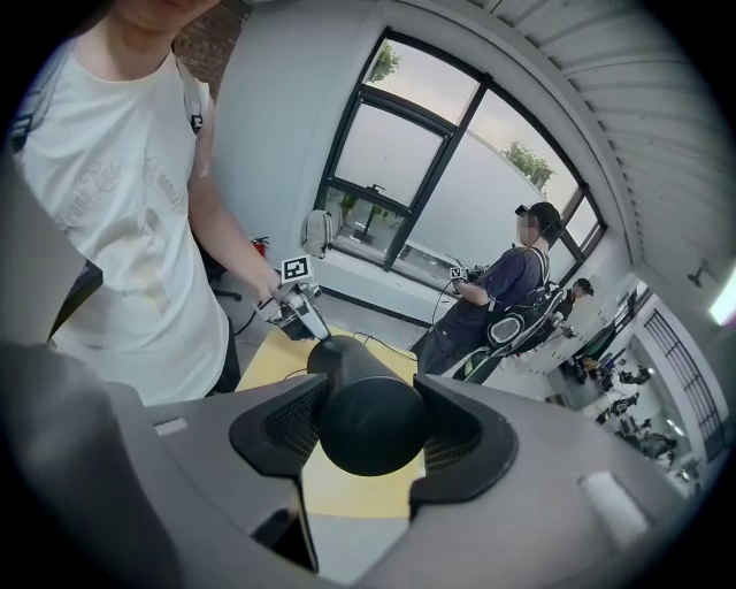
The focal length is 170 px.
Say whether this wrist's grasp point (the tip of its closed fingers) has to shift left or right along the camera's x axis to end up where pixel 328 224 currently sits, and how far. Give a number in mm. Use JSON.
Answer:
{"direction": "left", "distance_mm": 379}

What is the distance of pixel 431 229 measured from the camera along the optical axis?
5.462ft

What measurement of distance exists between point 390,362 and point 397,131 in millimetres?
1705

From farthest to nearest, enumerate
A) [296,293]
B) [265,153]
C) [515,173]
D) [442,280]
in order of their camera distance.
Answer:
[442,280] > [515,173] > [265,153] > [296,293]

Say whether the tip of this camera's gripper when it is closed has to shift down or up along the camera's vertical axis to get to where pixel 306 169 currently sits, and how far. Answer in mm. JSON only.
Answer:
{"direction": "up", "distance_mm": 1003}

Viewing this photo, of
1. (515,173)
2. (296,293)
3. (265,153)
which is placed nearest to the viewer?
(296,293)

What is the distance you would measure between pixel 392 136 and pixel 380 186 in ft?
1.509

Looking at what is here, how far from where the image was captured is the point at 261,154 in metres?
1.054

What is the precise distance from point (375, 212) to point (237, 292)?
5.070ft

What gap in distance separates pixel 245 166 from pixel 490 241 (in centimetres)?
250.6

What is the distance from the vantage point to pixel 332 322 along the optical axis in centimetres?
167.8

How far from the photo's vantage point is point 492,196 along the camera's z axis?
1384mm

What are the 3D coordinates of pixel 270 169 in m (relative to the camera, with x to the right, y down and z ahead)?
(-0.820, -1.000, 1.136)

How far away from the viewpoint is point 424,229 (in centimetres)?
167.3

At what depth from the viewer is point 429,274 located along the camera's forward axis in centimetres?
203.6

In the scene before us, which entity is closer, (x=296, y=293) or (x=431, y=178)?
(x=296, y=293)

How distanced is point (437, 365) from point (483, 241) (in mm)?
1460

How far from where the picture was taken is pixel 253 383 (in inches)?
17.00

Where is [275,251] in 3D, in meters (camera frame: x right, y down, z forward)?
(-0.963, -0.406, 1.601)

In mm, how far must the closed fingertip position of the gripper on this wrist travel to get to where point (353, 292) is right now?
1775

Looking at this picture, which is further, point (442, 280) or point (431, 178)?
point (442, 280)

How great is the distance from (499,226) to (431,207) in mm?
802

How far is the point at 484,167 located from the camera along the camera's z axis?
48.77 inches

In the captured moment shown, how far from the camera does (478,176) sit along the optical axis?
4.260 ft

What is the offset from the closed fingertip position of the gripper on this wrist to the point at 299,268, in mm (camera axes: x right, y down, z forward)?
(-139, -100, 233)

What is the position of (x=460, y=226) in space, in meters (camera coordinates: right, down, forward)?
(0.919, -0.673, 1.609)

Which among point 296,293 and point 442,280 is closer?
point 296,293
